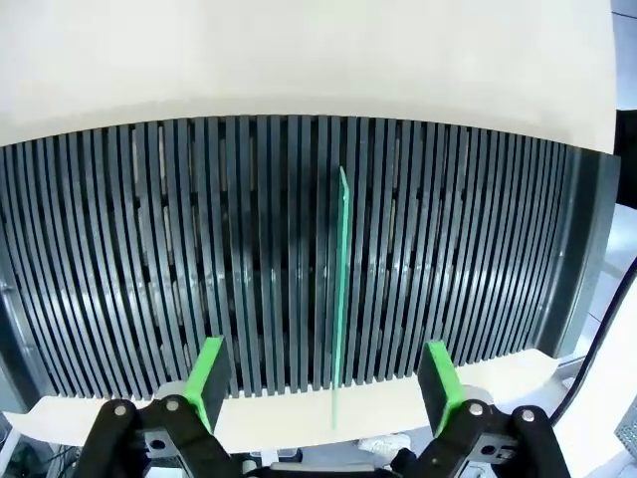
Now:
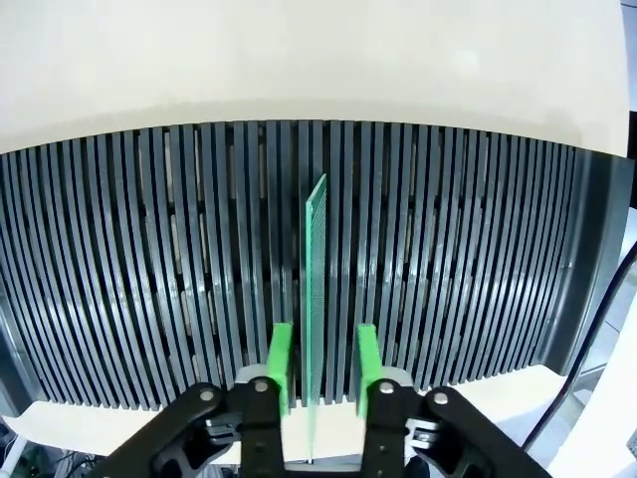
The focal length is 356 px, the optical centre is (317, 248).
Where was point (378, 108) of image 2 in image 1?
[384, 105]
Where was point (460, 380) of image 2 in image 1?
[460, 363]
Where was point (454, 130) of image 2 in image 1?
[458, 128]
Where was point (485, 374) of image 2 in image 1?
[483, 358]
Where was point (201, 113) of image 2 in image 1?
[221, 107]
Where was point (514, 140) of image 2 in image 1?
[511, 138]
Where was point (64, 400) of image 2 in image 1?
[74, 394]
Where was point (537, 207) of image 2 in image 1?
[532, 200]
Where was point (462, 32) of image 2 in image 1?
[464, 36]
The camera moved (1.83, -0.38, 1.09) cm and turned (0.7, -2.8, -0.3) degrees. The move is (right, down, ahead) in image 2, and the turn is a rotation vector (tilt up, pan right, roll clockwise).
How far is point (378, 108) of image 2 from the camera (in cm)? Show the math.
In image 1: (384, 105)
Lens distortion: too large to triangulate
Estimated depth ≈ 19.0 cm
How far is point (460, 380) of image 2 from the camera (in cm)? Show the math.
In image 1: (460, 363)
Lens distortion: too large to triangulate
Estimated depth ≈ 23.9 cm
